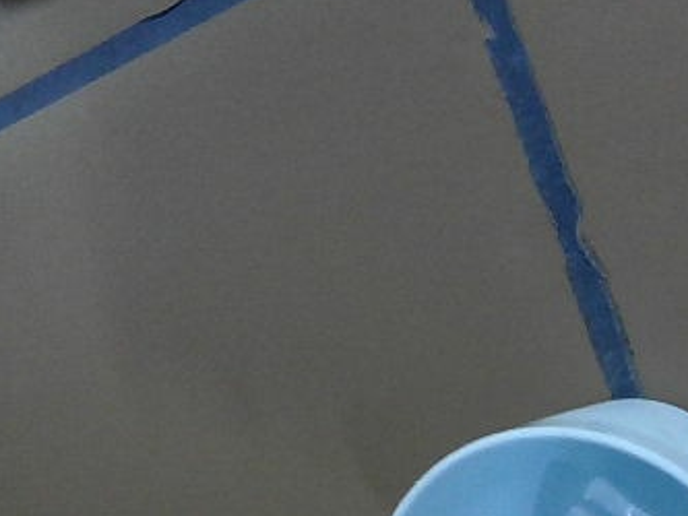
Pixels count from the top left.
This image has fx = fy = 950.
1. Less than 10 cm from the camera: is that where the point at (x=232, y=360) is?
no
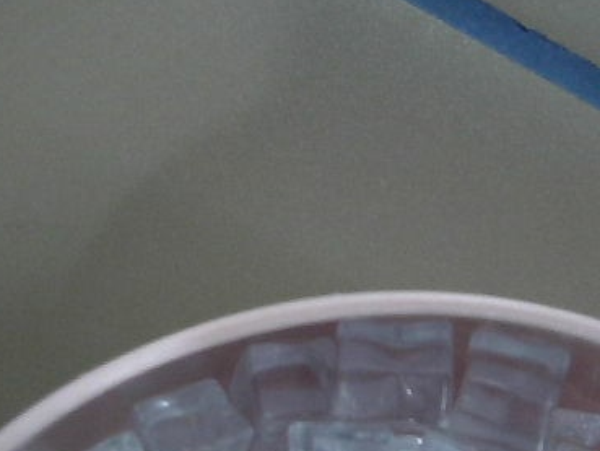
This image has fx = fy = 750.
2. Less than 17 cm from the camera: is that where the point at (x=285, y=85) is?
no
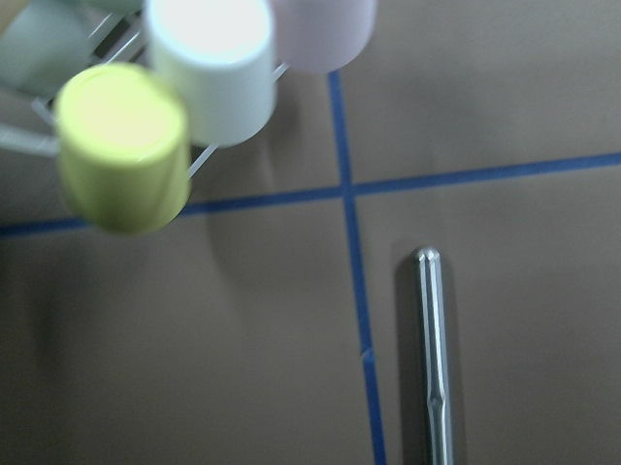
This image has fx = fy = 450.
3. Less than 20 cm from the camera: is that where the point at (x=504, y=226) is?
no
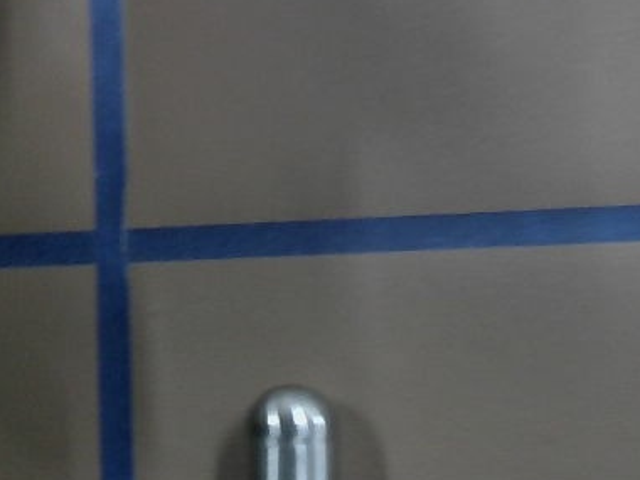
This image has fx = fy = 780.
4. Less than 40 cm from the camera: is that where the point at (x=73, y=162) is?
yes
